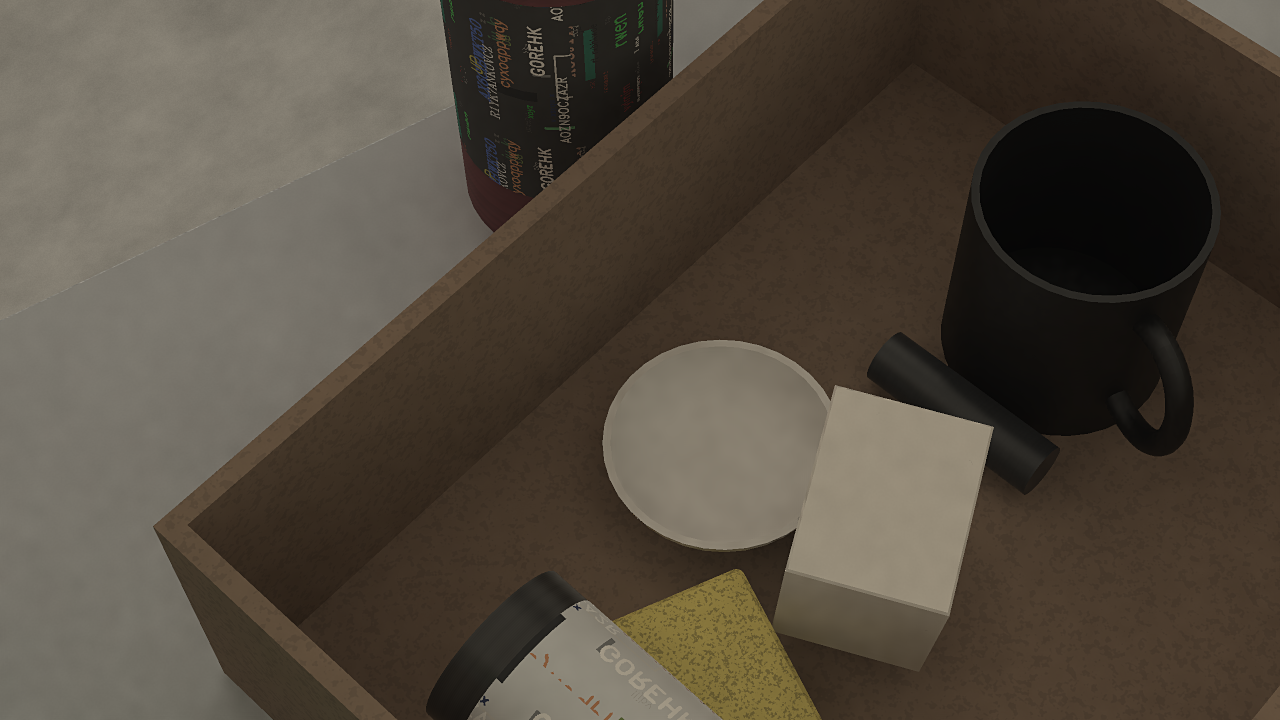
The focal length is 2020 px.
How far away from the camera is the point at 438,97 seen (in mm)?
1364

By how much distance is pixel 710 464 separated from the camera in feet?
2.554

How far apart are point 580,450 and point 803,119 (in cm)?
16.7

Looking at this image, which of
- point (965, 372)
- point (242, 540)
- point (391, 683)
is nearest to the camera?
point (242, 540)

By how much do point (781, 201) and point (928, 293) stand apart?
0.244ft

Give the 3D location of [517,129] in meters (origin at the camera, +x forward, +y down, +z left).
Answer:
(0.769, -0.088, 0.047)

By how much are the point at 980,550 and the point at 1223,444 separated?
108 millimetres

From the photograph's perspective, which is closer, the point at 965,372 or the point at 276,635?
the point at 276,635

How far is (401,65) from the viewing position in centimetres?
131.8

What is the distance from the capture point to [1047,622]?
0.747 m

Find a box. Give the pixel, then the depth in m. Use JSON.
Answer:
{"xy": [882, 529], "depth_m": 0.660}

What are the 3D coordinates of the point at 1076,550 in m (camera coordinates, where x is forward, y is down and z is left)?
(0.762, 0.072, -0.164)

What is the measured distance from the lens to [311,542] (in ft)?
2.351

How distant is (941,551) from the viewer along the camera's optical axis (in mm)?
657

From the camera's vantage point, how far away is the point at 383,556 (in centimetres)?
76.4

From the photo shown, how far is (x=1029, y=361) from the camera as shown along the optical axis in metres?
0.749

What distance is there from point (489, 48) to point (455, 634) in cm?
21.5

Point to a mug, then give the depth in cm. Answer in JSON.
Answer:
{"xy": [1087, 235], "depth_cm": 81.6}

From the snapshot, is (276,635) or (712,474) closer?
(276,635)
